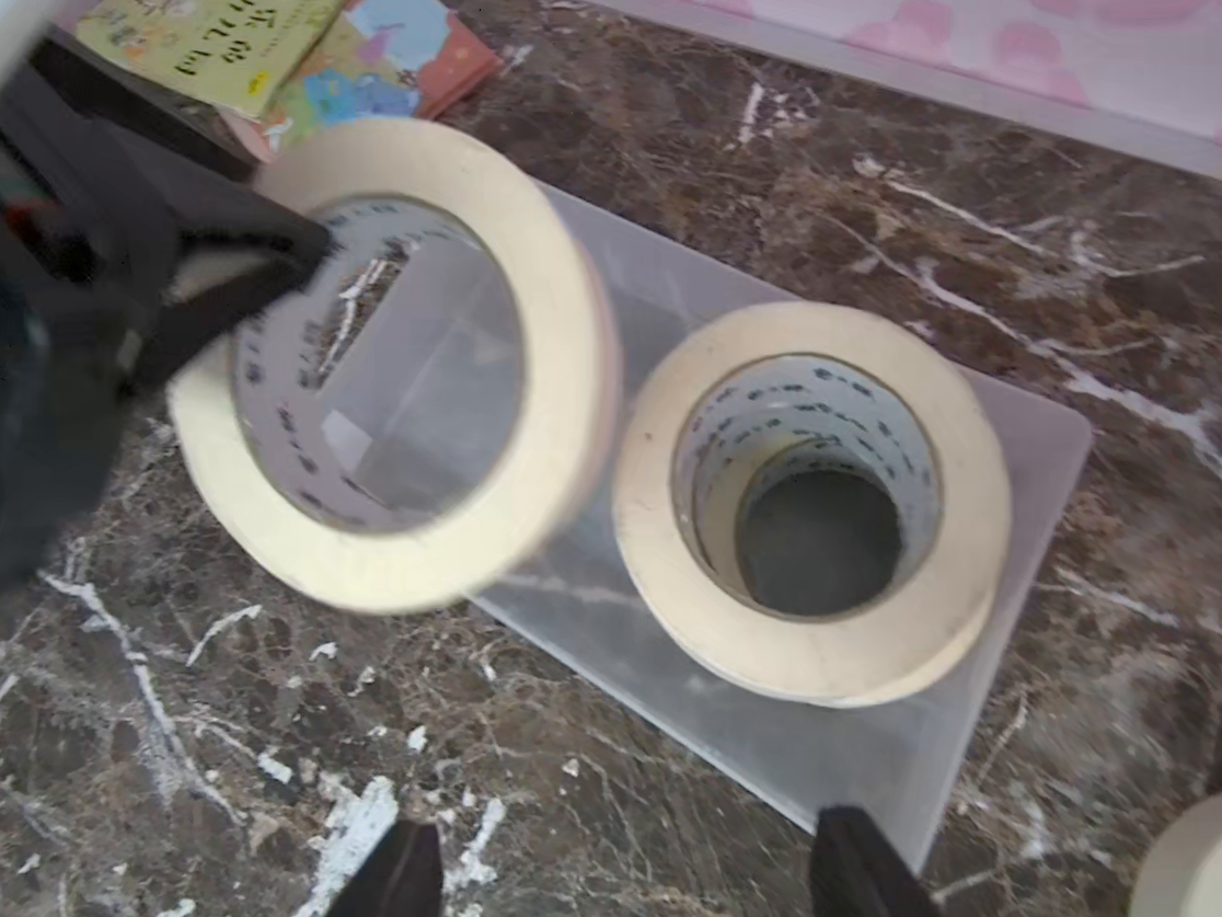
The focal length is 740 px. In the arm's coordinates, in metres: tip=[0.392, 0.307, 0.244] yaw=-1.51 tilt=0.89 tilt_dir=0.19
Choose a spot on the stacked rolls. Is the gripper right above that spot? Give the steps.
Stacked rolls: pixel (971, 514)
Spot straight below the gripper: (699, 816)
Offset right in the image ≈ 0.088 m
Offset up in the image ≈ 0.077 m
Image right, in the arm's axes = (cos(yaw), sin(yaw)) = (cos(-1.51), sin(-1.51)) = (0.061, -0.998)
Image up, in the arm's axes = (-sin(yaw), cos(yaw)) = (0.998, 0.061)
Move = offset right · image right + offset up · image up = 0.088 · (0.061, -0.998) + 0.077 · (0.998, 0.061) = (0.082, -0.083) m
Goal = tip + move = (0.392, 0.307) + (0.082, -0.083) = (0.474, 0.224) m
Length of the move = √(0.082² + (-0.083)²) = 0.117 m
Lined up (within 0.02 m)? 0.117 ≥ 0.02, so no
